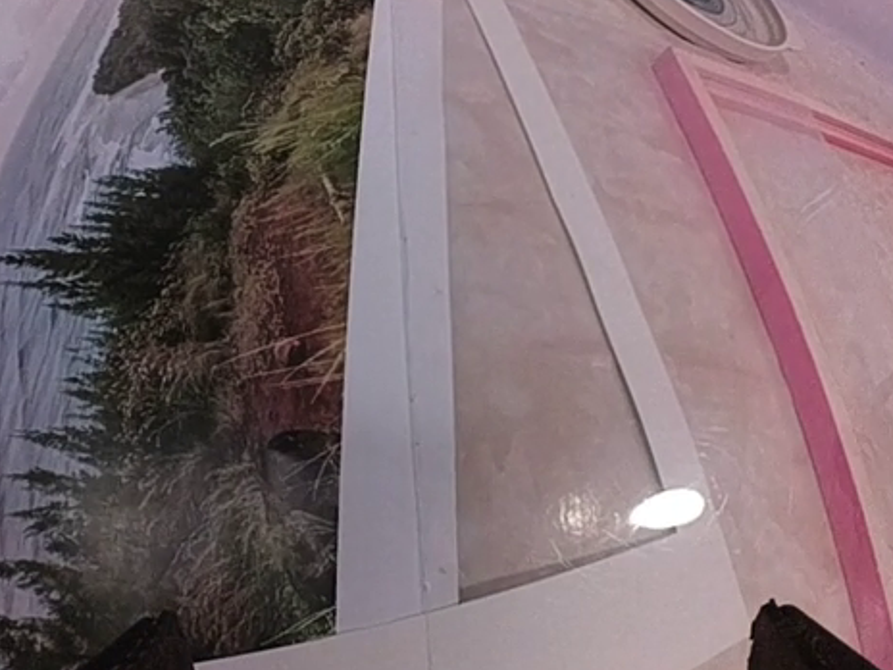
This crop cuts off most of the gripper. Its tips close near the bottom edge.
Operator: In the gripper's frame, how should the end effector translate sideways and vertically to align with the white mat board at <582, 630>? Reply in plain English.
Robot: The gripper should go 39 mm right and 92 mm down.
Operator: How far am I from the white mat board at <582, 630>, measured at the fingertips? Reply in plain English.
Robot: The gap is 125 mm.
